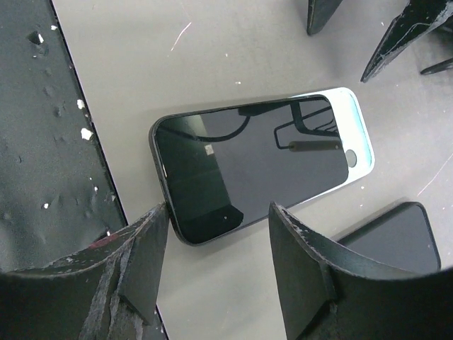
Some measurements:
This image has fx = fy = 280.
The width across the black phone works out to 78 millimetres.
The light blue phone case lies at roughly 244 millimetres from the camera.
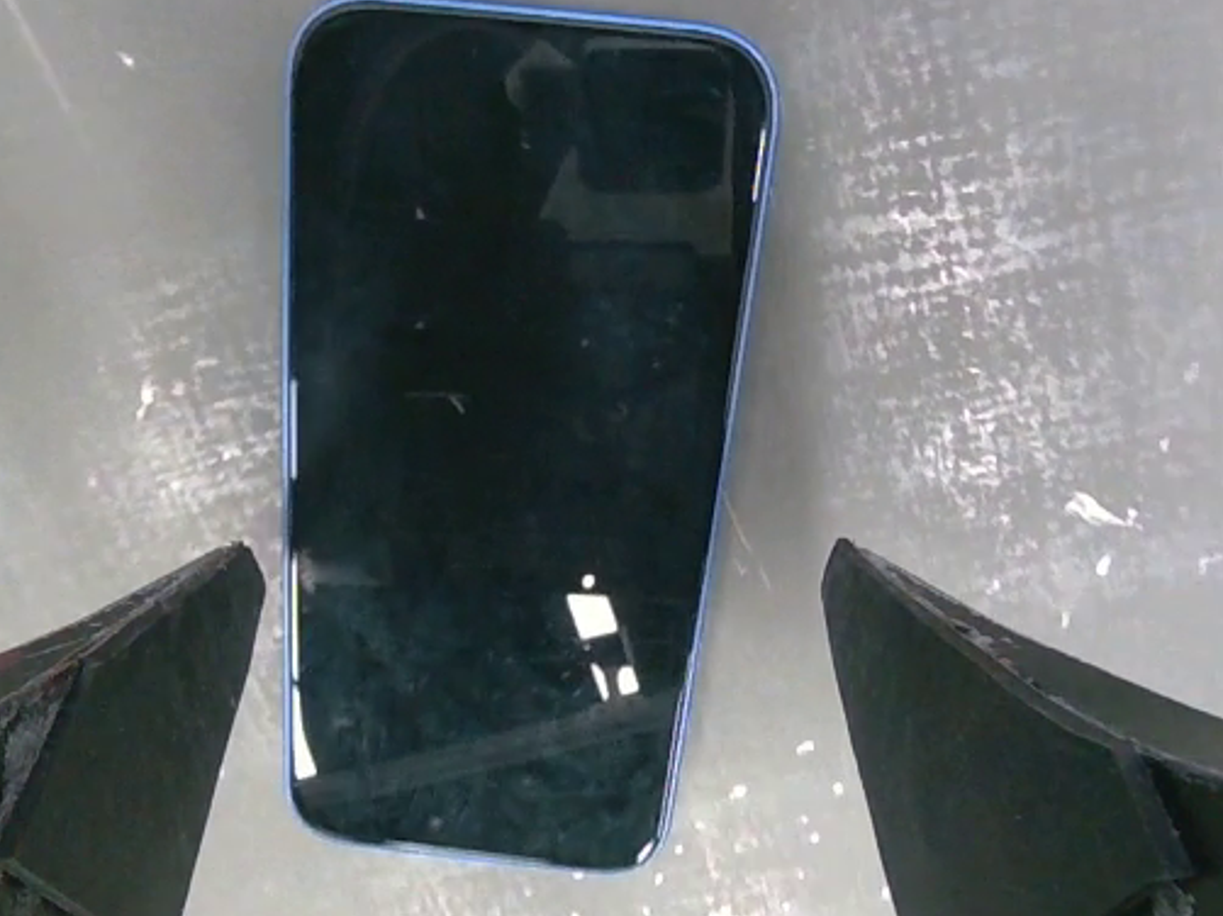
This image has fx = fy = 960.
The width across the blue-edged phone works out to 71 millimetres.
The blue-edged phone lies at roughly 152 millimetres from the camera.
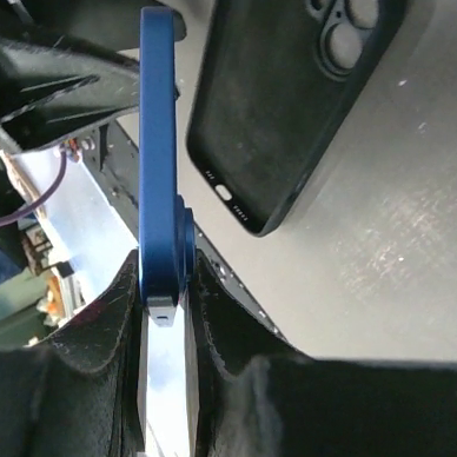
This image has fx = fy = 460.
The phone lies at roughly 106 millimetres from the camera.
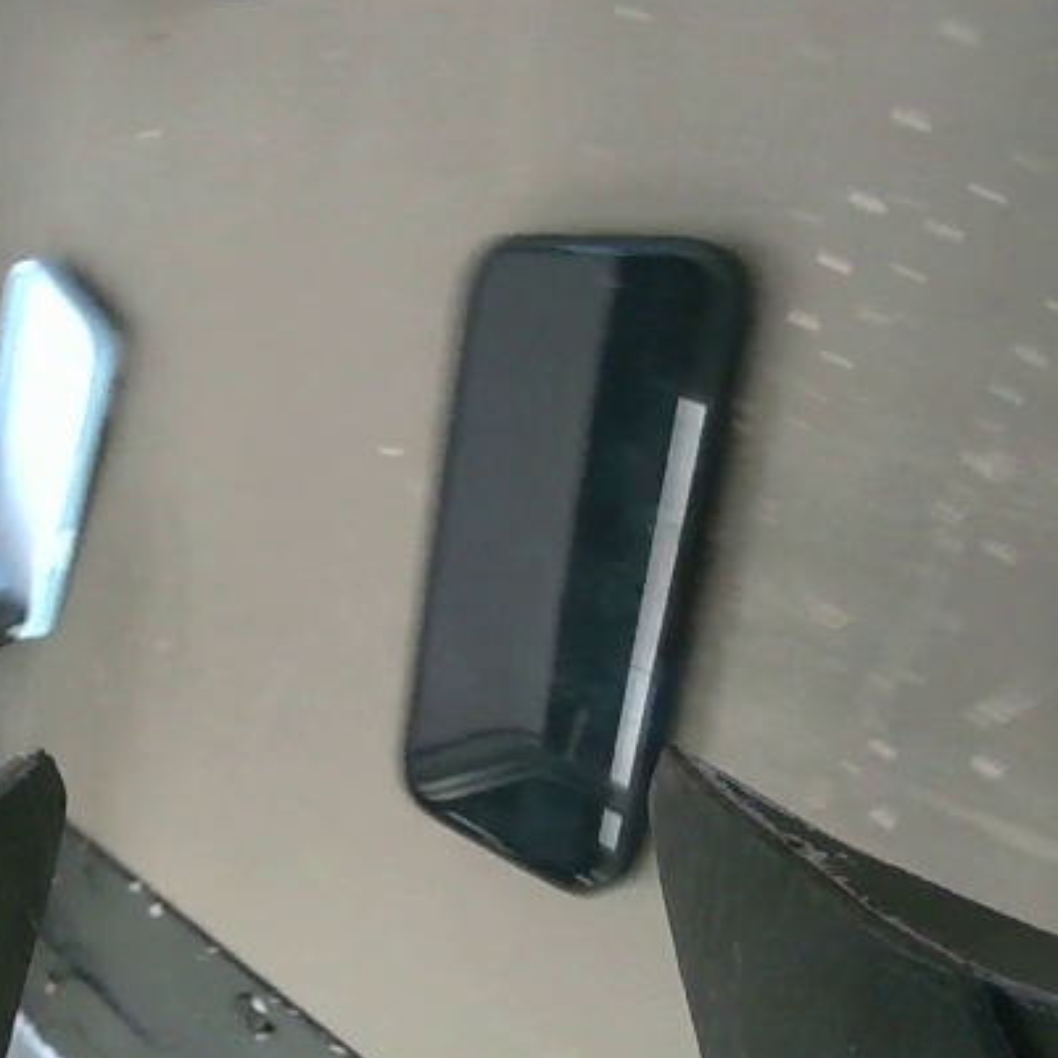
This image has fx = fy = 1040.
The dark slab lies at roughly 238 millimetres from the camera.
